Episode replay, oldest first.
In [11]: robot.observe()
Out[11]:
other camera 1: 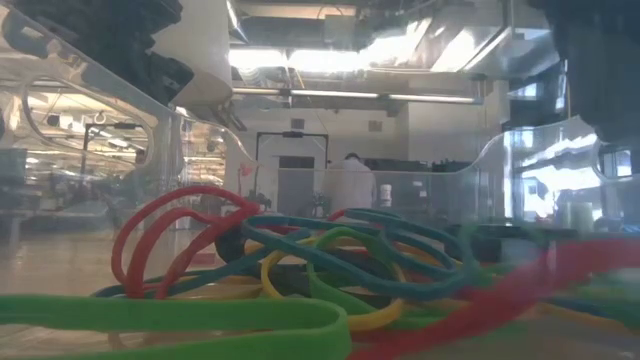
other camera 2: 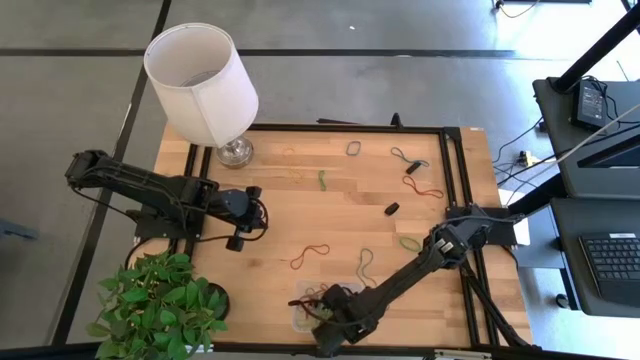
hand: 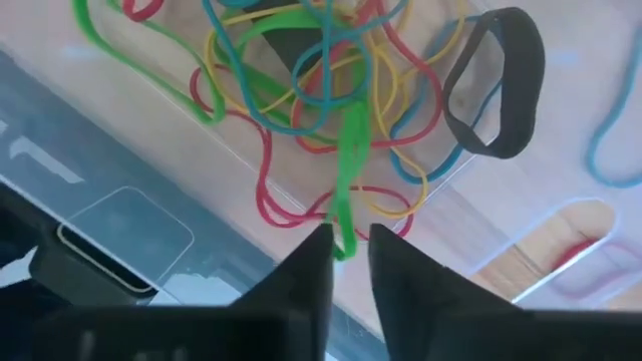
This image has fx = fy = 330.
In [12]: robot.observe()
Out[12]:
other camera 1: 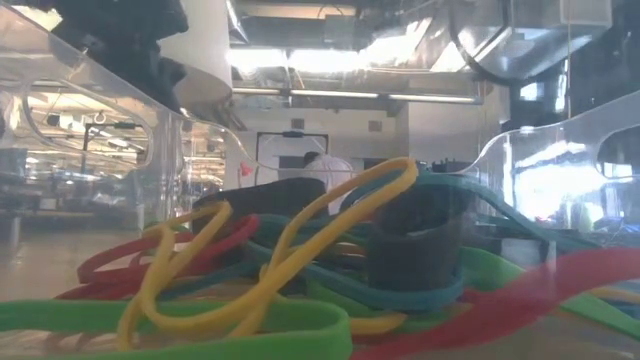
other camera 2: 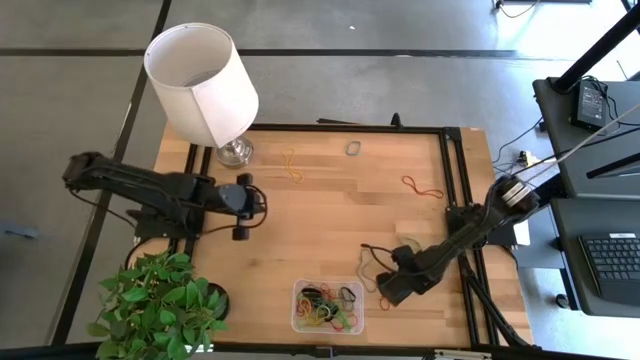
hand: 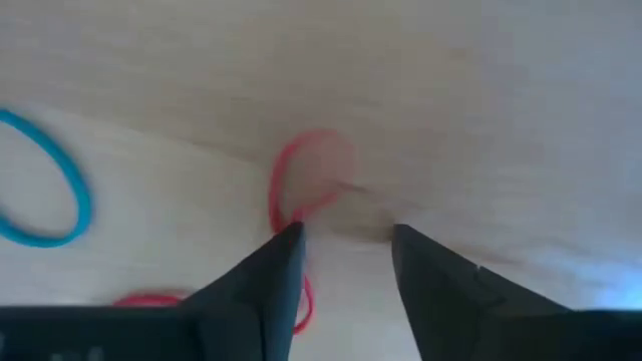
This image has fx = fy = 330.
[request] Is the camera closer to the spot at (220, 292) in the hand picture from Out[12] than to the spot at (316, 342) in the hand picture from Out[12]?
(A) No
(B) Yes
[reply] (B)
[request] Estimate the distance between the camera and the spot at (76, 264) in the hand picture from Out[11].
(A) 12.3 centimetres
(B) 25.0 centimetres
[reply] (A)
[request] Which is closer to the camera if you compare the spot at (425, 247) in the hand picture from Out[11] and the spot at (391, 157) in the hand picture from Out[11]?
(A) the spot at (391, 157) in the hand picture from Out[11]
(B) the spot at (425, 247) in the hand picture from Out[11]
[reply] (A)
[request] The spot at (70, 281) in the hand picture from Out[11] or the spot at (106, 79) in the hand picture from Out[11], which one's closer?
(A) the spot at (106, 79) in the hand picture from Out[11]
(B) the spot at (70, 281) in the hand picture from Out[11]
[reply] (B)
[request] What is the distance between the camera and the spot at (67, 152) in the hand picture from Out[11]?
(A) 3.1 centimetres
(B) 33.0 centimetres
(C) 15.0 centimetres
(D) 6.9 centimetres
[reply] (C)
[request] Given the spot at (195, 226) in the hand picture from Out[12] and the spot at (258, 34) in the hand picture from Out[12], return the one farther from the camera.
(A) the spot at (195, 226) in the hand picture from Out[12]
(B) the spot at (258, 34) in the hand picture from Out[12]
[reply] (A)
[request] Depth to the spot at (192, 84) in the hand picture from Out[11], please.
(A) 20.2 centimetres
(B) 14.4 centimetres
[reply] (B)
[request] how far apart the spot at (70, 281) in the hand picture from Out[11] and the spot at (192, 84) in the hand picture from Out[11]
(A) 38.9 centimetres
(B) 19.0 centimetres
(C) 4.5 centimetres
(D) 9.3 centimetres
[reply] (D)
